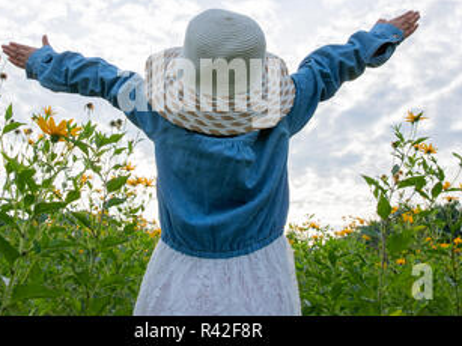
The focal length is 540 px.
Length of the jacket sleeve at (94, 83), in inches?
14.5 in
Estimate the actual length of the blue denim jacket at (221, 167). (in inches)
33.0 in
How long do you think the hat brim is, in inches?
13.3 in
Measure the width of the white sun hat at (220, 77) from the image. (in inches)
13.4 in
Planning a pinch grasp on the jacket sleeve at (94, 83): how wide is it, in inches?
3.9 in
